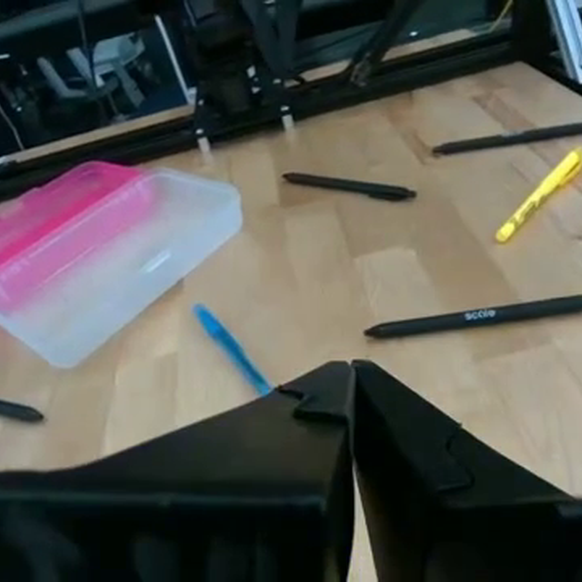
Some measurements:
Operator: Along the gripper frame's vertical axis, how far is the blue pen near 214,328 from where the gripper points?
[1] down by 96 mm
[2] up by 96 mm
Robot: 1
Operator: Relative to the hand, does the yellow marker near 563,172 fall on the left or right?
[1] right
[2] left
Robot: 1
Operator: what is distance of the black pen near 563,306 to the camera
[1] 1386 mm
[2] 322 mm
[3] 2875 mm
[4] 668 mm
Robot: 2
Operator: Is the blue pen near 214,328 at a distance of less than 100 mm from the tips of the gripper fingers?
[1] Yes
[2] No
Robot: 2
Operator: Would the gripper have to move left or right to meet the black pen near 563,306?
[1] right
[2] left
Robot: 1
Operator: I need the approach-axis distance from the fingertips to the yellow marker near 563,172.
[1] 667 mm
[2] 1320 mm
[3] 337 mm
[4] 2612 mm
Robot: 3
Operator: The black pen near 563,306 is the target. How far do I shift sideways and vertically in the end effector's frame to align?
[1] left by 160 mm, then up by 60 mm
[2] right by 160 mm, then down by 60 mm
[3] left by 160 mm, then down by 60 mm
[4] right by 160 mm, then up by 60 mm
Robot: 2
